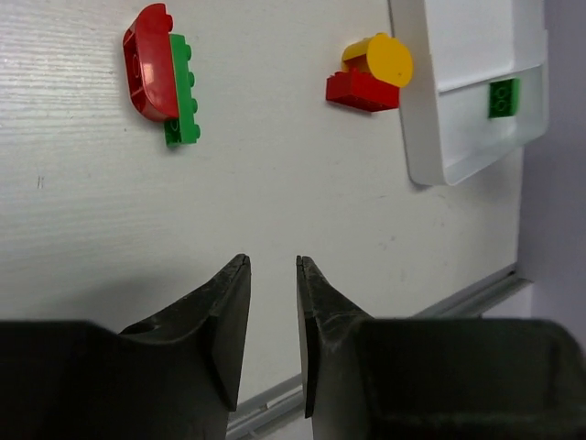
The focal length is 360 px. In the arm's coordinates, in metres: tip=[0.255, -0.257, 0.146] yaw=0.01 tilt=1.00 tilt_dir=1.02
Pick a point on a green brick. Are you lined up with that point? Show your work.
Green brick: pixel (181, 130)
Going straight down, the gripper lands at: (159, 233)
Offset right in the image: about 0.003 m
Offset up in the image: about 0.067 m
Image right, in the arm's axes = (cos(yaw), sin(yaw)) = (cos(0.01), sin(0.01)) = (1.000, 0.010)
Image up, in the arm's axes = (-sin(yaw), cos(yaw)) = (-0.010, 1.000)
Move = offset right * image right + offset up * image up = 0.003 * (1.000, 0.010) + 0.067 * (-0.010, 1.000) = (0.002, 0.067) m
Target = tip + move = (0.255, -0.257) + (0.002, 0.067) = (0.257, -0.190) m
Distance to move = sqrt(0.002^2 + 0.067^2) = 0.067 m
Lined up (within 0.02 m)? 0.067 >= 0.02, so no
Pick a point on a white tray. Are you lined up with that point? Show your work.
White tray: pixel (467, 45)
Going straight down, the gripper lands at: (159, 233)
Offset right in the image: about 0.372 m
Offset up in the image: about 0.209 m
Image right, in the arm's axes = (cos(yaw), sin(yaw)) = (cos(0.01), sin(0.01)) = (1.000, 0.010)
Image up, in the arm's axes = (-sin(yaw), cos(yaw)) = (-0.010, 1.000)
Move = offset right * image right + offset up * image up = 0.372 * (1.000, 0.010) + 0.209 * (-0.010, 1.000) = (0.370, 0.213) m
Target = tip + move = (0.255, -0.257) + (0.370, 0.213) = (0.625, -0.044) m
Distance to move = sqrt(0.370^2 + 0.213^2) = 0.427 m
Lined up (within 0.02 m)? 0.427 >= 0.02, so no
